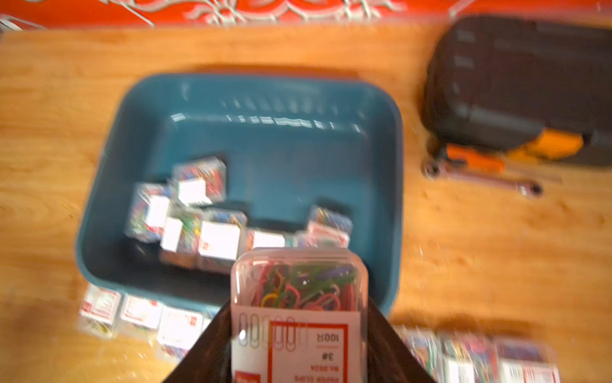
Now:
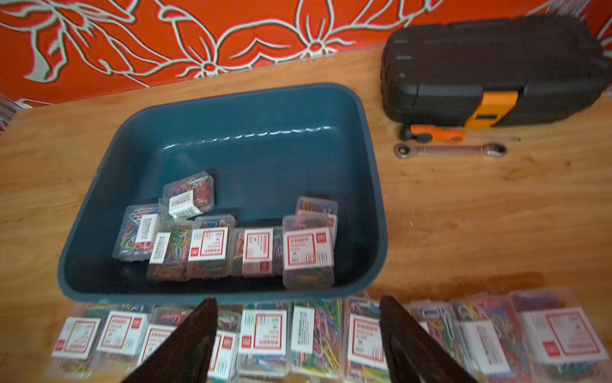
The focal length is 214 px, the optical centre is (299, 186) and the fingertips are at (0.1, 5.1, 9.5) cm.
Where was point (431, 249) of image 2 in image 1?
[435, 280]
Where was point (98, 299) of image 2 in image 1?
[115, 288]
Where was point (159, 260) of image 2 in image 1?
[172, 248]
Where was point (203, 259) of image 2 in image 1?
[214, 255]
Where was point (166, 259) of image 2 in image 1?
[178, 247]
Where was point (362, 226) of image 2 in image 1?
[373, 249]
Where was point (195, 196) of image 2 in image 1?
[207, 186]
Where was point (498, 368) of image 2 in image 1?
out of view
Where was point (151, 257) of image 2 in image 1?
[163, 240]
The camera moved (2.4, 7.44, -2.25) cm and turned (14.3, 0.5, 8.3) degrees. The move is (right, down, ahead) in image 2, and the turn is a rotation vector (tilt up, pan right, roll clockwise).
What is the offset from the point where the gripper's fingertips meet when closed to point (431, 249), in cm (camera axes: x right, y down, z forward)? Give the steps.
Match in image 1: (435, 280)
Lens distortion: small
Without the rotation = (435, 280) rotated by (-14.3, -0.5, -8.3) degrees = (470, 327)
Shift in y = 327 − 249 = 78 px
Pixels from centre = 327 − 186 = 141 px
Depth = (focal length × move down − pixels from centre × move ahead) ÷ shift = (214 × 7.44 − 141 × (-2.25)) ÷ 78 = (1592.16 − (-317.25)) ÷ 78 = 1909.41 ÷ 78 = 24.5 cm
Right of the camera ≈ 15.2 cm
Down from the camera ≈ 6.6 cm
From the fingertips = (right, down, depth) − fingertips = (15.2, 6.6, 24.5) − (0.1, 5.1, 9.5) = (15.1, 1.5, 15.0) cm
Between the fingers? no
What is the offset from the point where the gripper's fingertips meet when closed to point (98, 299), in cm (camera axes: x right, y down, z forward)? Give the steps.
Match in image 1: (115, 288)
Lens distortion: small
Without the rotation = (115, 288) rotated by (-14.3, -0.5, -8.3) degrees = (100, 399)
Shift in y = 399 − 299 = 100 px
Pixels from centre = 399 − 186 = 213 px
Depth = (focal length × move down − pixels from centre × move ahead) ÷ shift = (214 × 7.44 − 213 × (-2.25)) ÷ 100 = (1592.16 − (-479.25)) ÷ 100 = 2071.41 ÷ 100 = 20.7 cm
Right of the camera ≈ -19.5 cm
Down from the camera ≈ 10.2 cm
From the fingertips = (right, down, depth) − fingertips = (-19.5, 10.2, 20.7) − (0.1, 5.1, 9.5) = (-19.6, 5.1, 11.2) cm
Between the fingers? no
